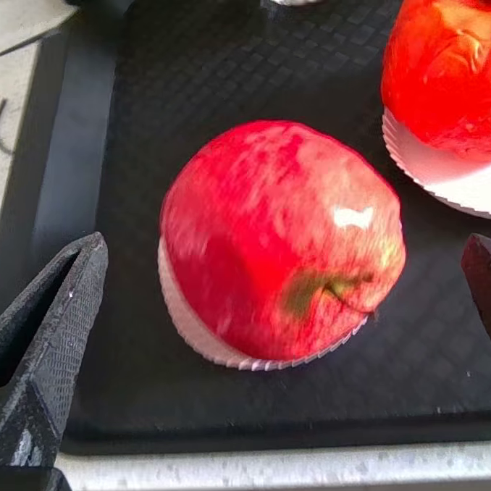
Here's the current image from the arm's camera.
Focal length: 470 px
[request] Does the glossy red apple have a width above 3.5 cm?
[reply] yes
[request] hey, quick one: if someone slid the black tray at pixel 232,405 over to the glossy red apple, would it be getting closer to the camera or farther from it?
[reply] closer
[request] For moving the glossy red apple to the black tray at pixel 232,405, state the direction in the image: up or down.
[reply] down
